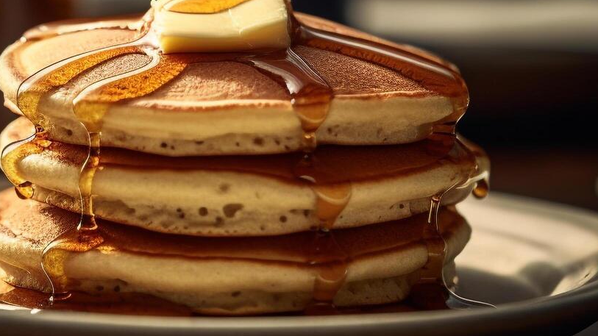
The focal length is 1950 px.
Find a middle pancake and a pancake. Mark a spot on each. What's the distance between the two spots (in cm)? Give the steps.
Middle pancake: pixel (251, 186), depth ~ 50.4 cm
Pancake: pixel (211, 259), depth ~ 50.2 cm
Difference in the image plane ~ 2.1 cm
Depth difference = 50.4 - 50.2 = 0.2 cm
Straight-line distance = sqrt(difference in the image plane**2 + depth difference**2) = sqrt(2.1**2 + 0.2**2) = 2.1 cm
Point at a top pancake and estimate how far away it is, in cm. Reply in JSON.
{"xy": [231, 98], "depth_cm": 50.6}
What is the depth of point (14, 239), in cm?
52.9
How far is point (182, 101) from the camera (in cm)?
50.5
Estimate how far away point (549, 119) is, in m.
1.053
